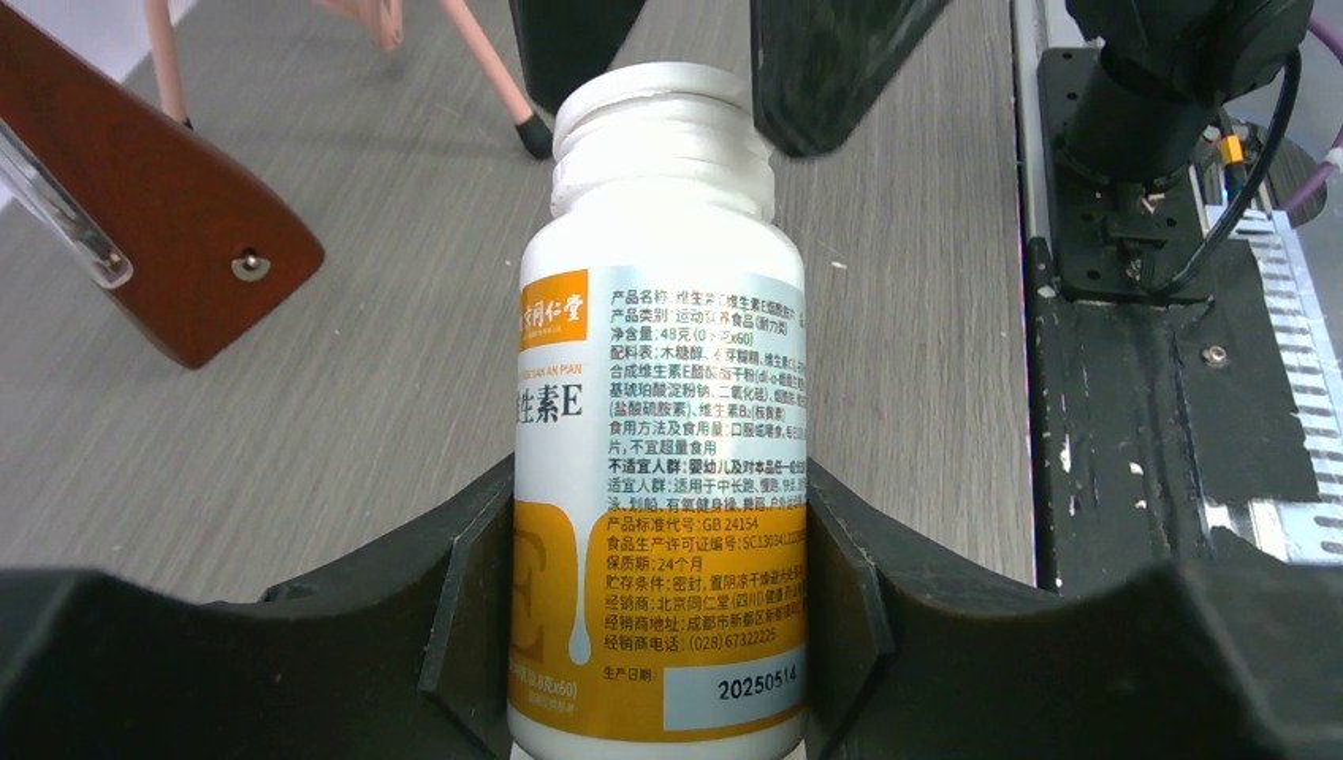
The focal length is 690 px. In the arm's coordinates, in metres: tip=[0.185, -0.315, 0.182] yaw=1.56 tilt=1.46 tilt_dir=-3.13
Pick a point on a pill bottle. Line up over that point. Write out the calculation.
Pill bottle: pixel (659, 494)
Spot straight below the gripper: (656, 465)
Gap right in the picture ≈ 0.009 m
Gap up in the picture ≈ -0.029 m
Picture right, in the arm's axes = (cos(yaw), sin(yaw)) = (cos(1.56), sin(1.56)) = (0.011, 1.000)
Picture up, in the arm's axes = (-sin(yaw), cos(yaw)) = (-1.000, 0.011)
Move = gap right · picture right + gap up · picture up = 0.009 · (0.011, 1.000) + (-0.029) · (-1.000, 0.011) = (0.029, 0.009) m
New position = tip + move = (0.185, -0.315) + (0.029, 0.009) = (0.214, -0.306) m
Length of the move = √(0.029² + 0.009²) = 0.030 m
Already lined up (within 0.02 m)? 0.030 ≥ 0.02, so no
